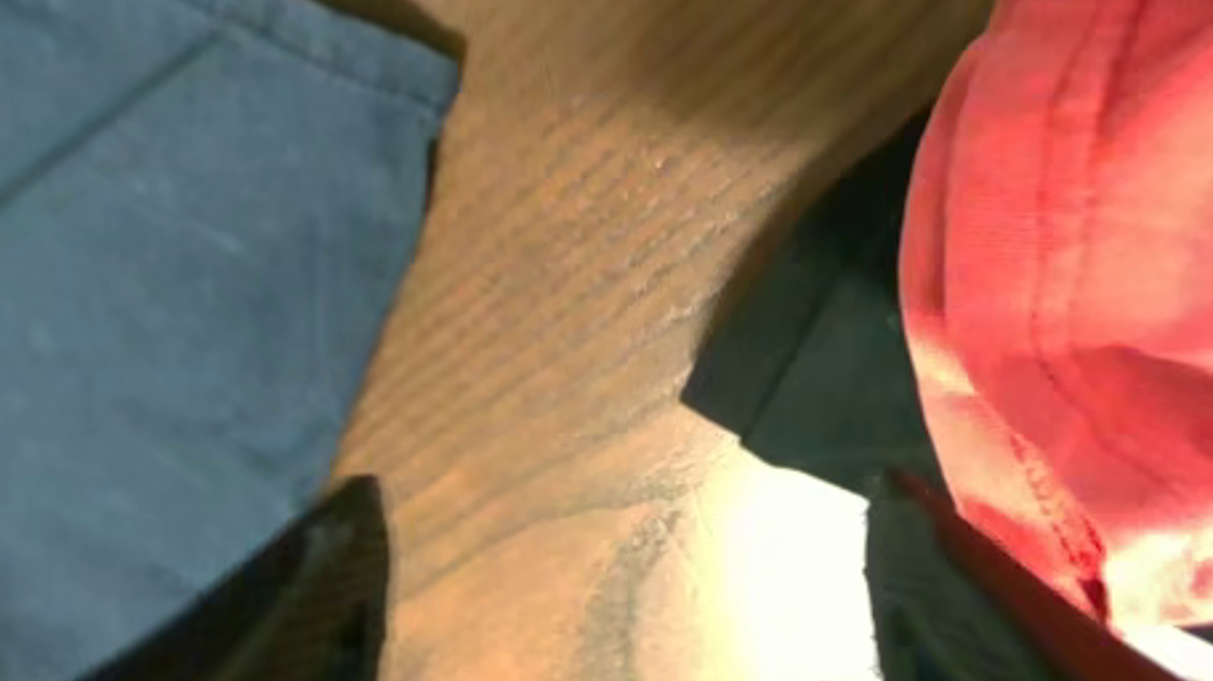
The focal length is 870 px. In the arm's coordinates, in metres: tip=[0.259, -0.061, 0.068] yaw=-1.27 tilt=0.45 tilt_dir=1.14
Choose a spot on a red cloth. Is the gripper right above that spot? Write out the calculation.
Red cloth: at (1193, 246)
Where the gripper would land: (759, 358)
Gap right in the picture ~ 0.064 m
Gap up in the picture ~ 0.030 m
Picture right, in the arm's axes = (cos(yaw), sin(yaw)) = (cos(-1.27), sin(-1.27)) = (0.296, -0.955)
Picture up, in the arm's axes = (-sin(yaw), cos(yaw)) = (0.955, 0.296)
Move = gap right * picture right + gap up * picture up = 0.064 * (0.296, -0.955) + 0.030 * (0.955, 0.296) = (0.048, -0.052) m
Target = tip + move = (0.259, -0.061) + (0.048, -0.052) = (0.307, -0.113) m
Length of the move = sqrt(0.048**2 + (-0.052)**2) = 0.071 m
Lined up (within 0.02 m)? 0.071 >= 0.02, so no
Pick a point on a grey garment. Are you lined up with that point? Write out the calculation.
Grey garment: at (105, 142)
Where the gripper would land: (759, 358)
Gap right in the picture ~ -0.174 m
Gap up in the picture ~ 0.039 m
Picture right, in the arm's axes = (cos(yaw), sin(yaw)) = (cos(-1.27), sin(-1.27)) = (0.296, -0.955)
Picture up, in the arm's axes = (-sin(yaw), cos(yaw)) = (0.955, 0.296)
Move = gap right * picture right + gap up * picture up = -0.174 * (0.296, -0.955) + 0.039 * (0.955, 0.296) = (-0.014, 0.178) m
Target = tip + move = (0.259, -0.061) + (-0.014, 0.178) = (0.245, 0.117) m
Length of the move = sqrt((-0.014)**2 + 0.178**2) = 0.179 m
Lined up (within 0.02 m)? 0.179 >= 0.02, so no
